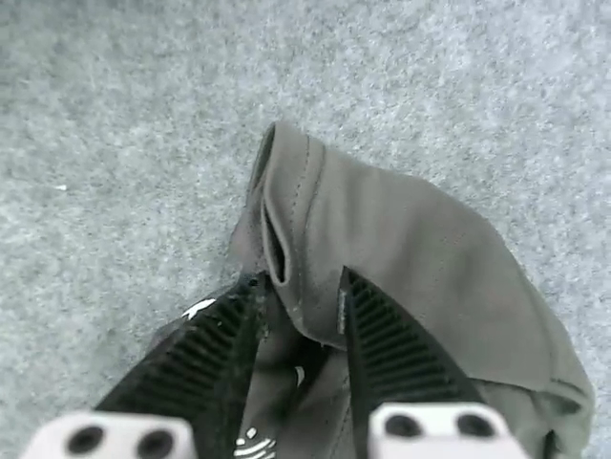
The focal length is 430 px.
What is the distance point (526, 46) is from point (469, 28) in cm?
2.5

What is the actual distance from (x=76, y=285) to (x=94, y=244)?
0.055 feet

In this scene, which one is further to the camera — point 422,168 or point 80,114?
point 422,168

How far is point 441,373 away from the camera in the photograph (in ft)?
0.287

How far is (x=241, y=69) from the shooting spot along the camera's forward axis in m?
0.140

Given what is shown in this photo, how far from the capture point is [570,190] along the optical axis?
0.599ft

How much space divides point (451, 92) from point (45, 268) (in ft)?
0.509

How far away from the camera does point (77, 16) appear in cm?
12.6

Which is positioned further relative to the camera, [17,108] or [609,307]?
[609,307]

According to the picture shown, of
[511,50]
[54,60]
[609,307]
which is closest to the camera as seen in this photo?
[54,60]

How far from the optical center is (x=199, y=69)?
0.451 ft

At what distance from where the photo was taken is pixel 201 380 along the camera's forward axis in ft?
0.297

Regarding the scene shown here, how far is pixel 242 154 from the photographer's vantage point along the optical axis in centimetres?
14.9

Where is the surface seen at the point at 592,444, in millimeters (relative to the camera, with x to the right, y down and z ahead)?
(168, 127, 247)

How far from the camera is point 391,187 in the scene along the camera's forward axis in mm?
155

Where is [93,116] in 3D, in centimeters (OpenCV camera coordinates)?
(-6.4, -3.3, 13.5)

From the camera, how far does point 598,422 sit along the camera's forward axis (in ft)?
0.788

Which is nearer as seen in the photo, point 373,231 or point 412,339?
point 412,339

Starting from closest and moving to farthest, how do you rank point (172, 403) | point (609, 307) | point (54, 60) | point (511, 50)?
point (172, 403) → point (54, 60) → point (511, 50) → point (609, 307)

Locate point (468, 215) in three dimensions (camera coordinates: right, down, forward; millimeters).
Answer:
(64, -3, 167)

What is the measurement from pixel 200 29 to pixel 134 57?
0.022 m

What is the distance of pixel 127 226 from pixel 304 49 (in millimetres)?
84

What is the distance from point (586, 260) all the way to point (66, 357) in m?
0.221
